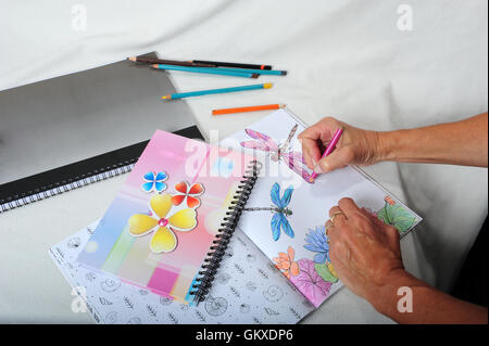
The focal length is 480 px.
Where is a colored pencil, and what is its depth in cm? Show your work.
Position in the image: (216, 91)
Edges: (162, 98), (271, 85)
Size in the image = √((271 - 162)² + (98 - 85)²) = 110 px
Actual size ≈ 17.4 cm
Depth = focal length × actual size / size in the image = 480 × 17.4 / 110 = 75.9 cm
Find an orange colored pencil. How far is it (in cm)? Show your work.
Position in the image: (248, 109)
Edges: (212, 112), (285, 105)
Size in the image = √((285 - 212)² + (112 - 105)²) = 73 px
Actual size ≈ 11.5 cm
Depth = focal length × actual size / size in the image = 480 × 11.5 / 73 = 75.6 cm
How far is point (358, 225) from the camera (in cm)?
59.1
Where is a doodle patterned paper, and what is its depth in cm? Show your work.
Position in the image: (222, 305)
Edges: (70, 283), (311, 305)
Size in the image = √((311 - 70)² + (305 - 283)²) = 242 px
Actual size ≈ 29.3 cm
Depth = focal length × actual size / size in the image = 480 × 29.3 / 242 = 58.1 cm
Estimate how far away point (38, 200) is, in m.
0.662
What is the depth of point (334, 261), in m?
0.592
